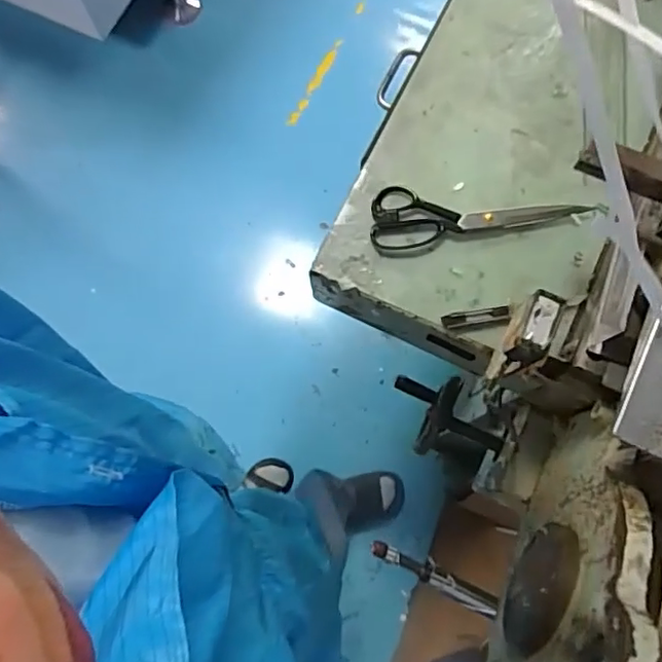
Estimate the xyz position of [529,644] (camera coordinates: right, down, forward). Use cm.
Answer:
(17.7, 27.8, 53.2)

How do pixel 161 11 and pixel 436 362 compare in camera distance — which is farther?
pixel 161 11

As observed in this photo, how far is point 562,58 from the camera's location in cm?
74.3

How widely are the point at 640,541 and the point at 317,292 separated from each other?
428 mm

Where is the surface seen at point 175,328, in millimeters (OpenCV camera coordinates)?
(-427, -7, 1643)

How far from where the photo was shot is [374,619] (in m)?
1.364

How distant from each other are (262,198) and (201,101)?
0.356 metres

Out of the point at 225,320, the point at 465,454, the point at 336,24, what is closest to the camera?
the point at 465,454

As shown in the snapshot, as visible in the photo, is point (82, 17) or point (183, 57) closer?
point (82, 17)

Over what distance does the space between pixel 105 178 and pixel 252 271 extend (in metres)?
0.526

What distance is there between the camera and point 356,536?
4.753 ft

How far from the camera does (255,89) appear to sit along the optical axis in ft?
5.871

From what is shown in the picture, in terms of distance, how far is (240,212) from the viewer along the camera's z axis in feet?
5.594

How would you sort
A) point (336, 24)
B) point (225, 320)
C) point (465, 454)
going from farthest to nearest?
1. point (336, 24)
2. point (225, 320)
3. point (465, 454)

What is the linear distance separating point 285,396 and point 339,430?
16.9 cm

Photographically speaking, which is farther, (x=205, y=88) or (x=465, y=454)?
(x=205, y=88)

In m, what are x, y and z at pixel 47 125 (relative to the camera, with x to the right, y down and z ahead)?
(-0.801, -0.580, 1.695)

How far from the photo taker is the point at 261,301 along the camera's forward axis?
161.3 centimetres

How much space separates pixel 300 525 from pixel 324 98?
145.5 cm

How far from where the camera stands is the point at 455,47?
76.0 centimetres

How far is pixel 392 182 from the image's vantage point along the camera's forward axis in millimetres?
702

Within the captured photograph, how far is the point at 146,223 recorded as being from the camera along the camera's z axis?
1712mm

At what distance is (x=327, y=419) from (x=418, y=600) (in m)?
0.505
